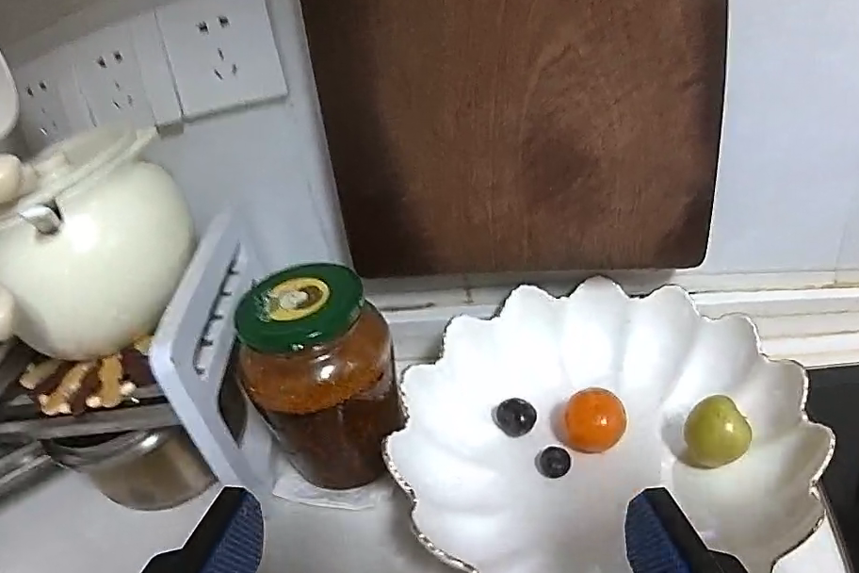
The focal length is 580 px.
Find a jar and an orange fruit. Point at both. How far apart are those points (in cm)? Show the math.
Jar: pixel (315, 377), depth ≈ 33.5 cm
Orange fruit: pixel (594, 419), depth ≈ 38.1 cm
Difference in the image plane ≈ 18.1 cm
Depth difference = 38.1 − 33.5 = 4.6 cm
Straight-line distance = √(difference in the image plane² + depth difference²) = √(18.1² + 4.6²) = 18.7 cm
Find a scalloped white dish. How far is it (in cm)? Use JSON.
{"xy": [781, 401], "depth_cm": 35.1}
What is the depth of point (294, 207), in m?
0.435
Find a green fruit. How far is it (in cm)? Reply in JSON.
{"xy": [717, 431], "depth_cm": 34.5}
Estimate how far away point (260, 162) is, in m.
0.408
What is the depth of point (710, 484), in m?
0.356
